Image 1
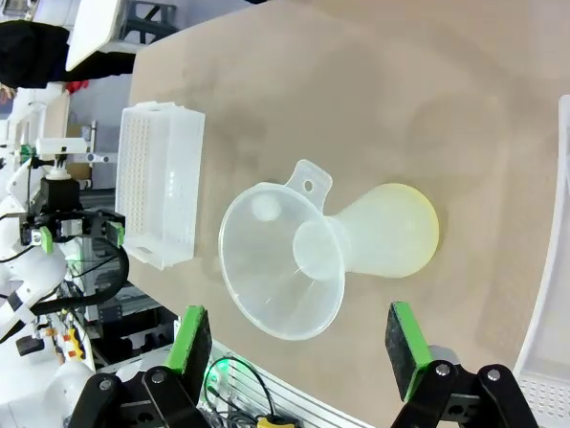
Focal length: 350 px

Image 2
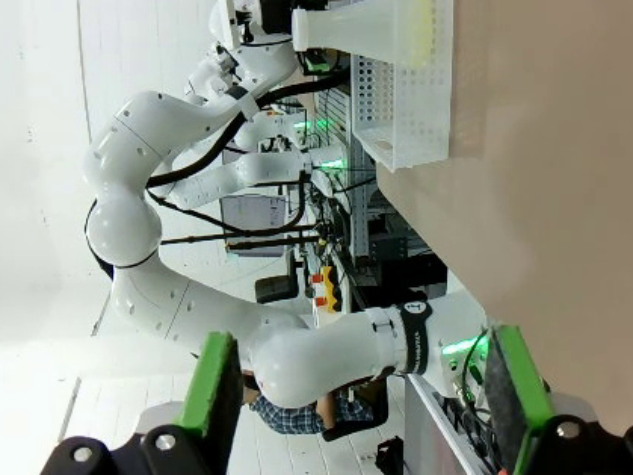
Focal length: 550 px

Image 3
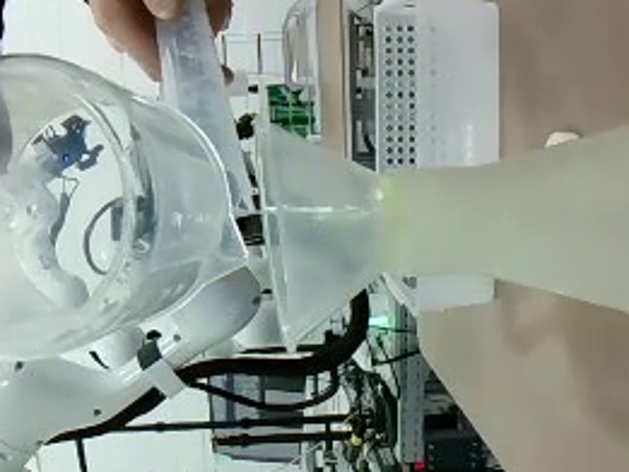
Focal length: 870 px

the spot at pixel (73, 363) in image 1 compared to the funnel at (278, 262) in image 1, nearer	The funnel at (278, 262) in image 1
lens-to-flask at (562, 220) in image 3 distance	35.5 centimeters
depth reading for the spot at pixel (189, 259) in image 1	62.9 centimeters
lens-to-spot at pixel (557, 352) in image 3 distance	62.7 centimeters
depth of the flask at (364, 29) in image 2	64.0 centimeters
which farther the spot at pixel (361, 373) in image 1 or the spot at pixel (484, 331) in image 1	The spot at pixel (361, 373) in image 1
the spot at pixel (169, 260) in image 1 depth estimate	58.5 centimeters
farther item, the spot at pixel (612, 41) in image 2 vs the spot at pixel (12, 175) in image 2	The spot at pixel (12, 175) in image 2
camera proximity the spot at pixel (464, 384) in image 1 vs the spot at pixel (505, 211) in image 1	The spot at pixel (464, 384) in image 1
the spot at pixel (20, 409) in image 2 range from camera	360.5 centimeters
